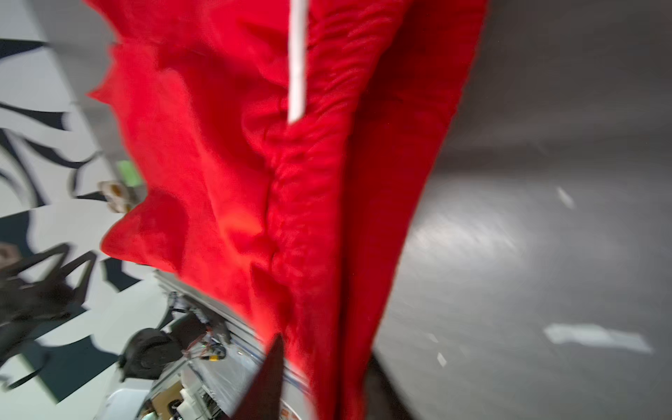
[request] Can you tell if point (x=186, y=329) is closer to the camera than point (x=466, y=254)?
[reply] No
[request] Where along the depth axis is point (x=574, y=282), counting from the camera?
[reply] 11.5 cm
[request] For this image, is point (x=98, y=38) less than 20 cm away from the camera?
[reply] No
